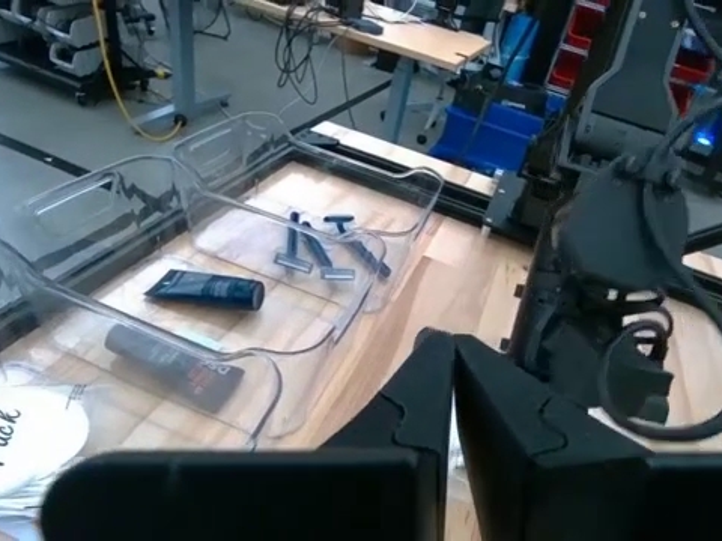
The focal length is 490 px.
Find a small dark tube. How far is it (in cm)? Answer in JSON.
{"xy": [226, 292], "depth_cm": 44.3}
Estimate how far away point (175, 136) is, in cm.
249.9
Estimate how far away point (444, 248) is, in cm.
63.1
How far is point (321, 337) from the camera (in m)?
0.462
